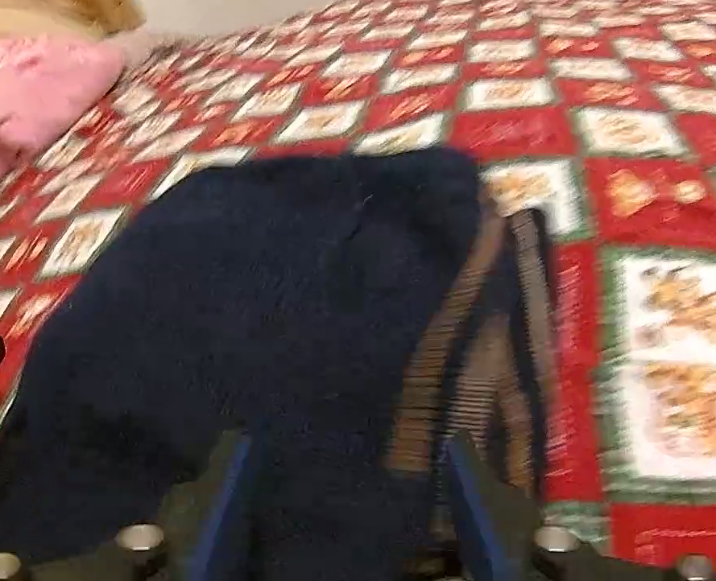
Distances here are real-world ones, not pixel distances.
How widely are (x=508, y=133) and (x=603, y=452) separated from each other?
0.886ft

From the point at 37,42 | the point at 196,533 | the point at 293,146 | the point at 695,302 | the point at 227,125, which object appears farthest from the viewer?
the point at 37,42

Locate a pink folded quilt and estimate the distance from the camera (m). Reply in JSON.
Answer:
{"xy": [1, 123], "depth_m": 0.692}

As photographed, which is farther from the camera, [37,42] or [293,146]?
[37,42]

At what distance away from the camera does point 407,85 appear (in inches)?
20.21

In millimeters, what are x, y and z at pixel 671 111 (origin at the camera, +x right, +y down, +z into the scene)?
(272, -158, 347)

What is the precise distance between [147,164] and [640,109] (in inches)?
19.57

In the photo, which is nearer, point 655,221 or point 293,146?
point 655,221

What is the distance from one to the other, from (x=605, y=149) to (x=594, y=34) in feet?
1.257

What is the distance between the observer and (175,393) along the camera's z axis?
17.2cm

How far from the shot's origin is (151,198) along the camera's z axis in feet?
1.427

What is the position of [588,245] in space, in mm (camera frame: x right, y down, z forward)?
(127, -26, 252)

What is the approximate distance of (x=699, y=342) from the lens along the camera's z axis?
0.191 m

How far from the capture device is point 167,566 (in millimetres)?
65

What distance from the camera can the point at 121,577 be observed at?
0.196ft

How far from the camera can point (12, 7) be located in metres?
1.029

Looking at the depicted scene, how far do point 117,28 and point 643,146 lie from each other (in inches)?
69.32

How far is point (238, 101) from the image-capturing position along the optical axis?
0.622 meters
